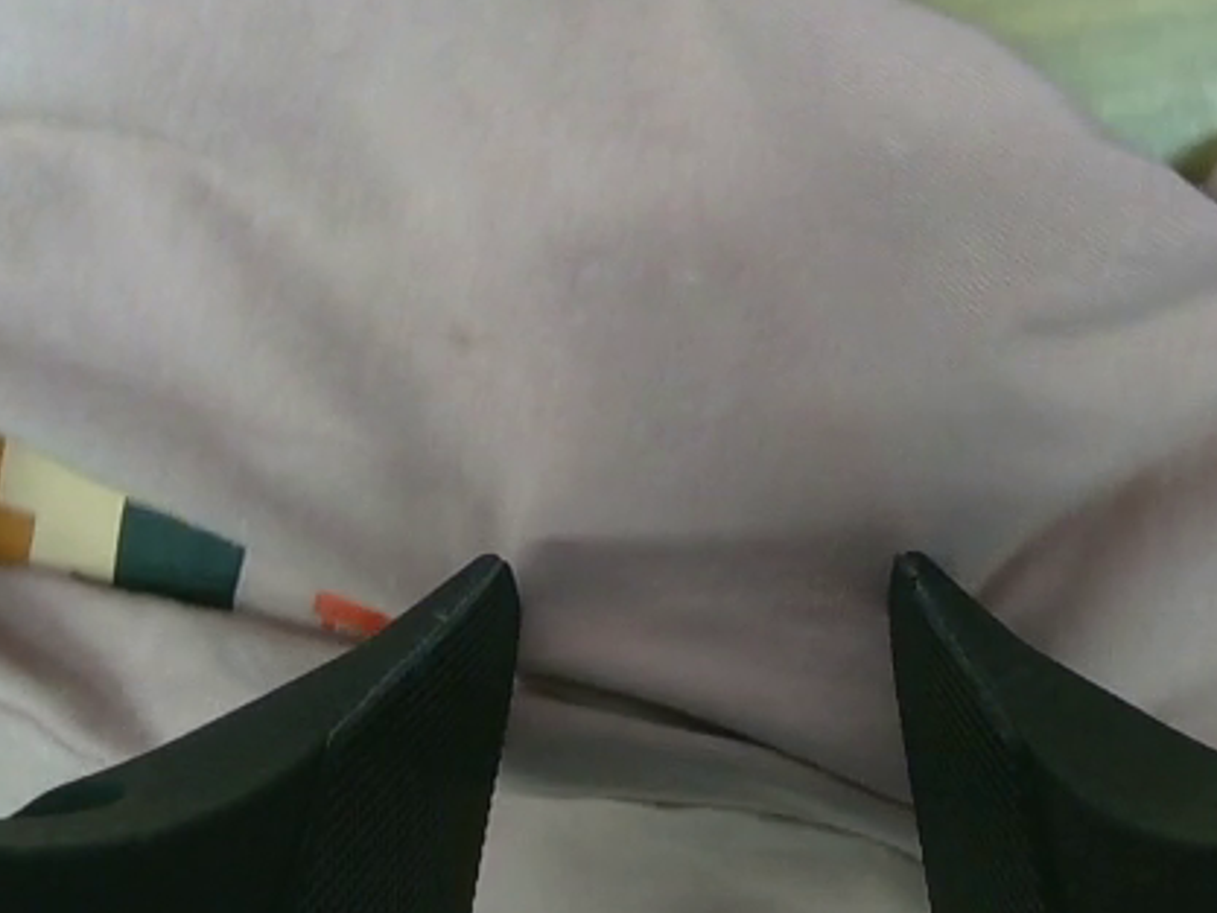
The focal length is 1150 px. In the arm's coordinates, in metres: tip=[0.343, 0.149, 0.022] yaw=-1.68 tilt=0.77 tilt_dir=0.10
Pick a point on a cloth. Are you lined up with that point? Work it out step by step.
Cloth: at (395, 191)
Spot straight below the gripper: (701, 578)
Offset right in the image ≈ -0.041 m
Offset up in the image ≈ 0.051 m
Image right, in the arm's axes = (cos(yaw), sin(yaw)) = (cos(-1.68), sin(-1.68)) = (-0.109, -0.994)
Image up, in the arm's axes = (-sin(yaw), cos(yaw)) = (0.994, -0.109)
Move = offset right * image right + offset up * image up = -0.041 * (-0.109, -0.994) + 0.051 * (0.994, -0.109) = (0.055, 0.035) m
Target = tip + move = (0.343, 0.149) + (0.055, 0.035) = (0.398, 0.184) m
Distance to move = sqrt(0.055^2 + 0.035^2) = 0.065 m
Lined up (within 0.02 m)? 0.065 >= 0.02, so no
